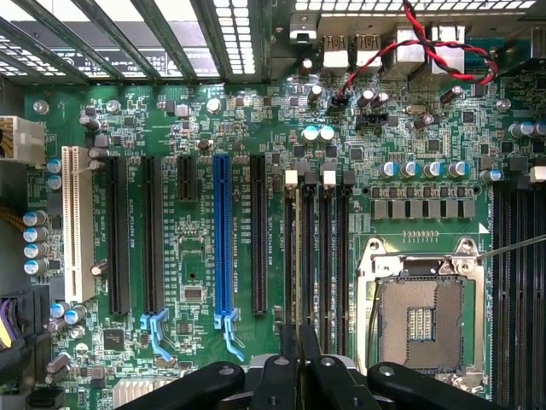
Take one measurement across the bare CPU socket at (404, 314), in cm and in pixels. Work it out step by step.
Physical span ≈ 7.7 cm
Edge pixels: (357, 315), (483, 314)
Span in pixels = √((483 - 357)² + (315 - 314)²) = 126 px
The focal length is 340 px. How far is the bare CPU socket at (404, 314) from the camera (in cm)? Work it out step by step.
Depth = focal length × physical span / span in pixels = 340 × 7.7 / 126 = 20.8 cm
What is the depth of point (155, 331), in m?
0.187
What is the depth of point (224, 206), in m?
0.194
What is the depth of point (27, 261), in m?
0.189
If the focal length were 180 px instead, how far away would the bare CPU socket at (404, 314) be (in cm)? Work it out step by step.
Depth = focal length × physical span / span in pixels = 180 × 7.7 / 126 = 11.0 cm
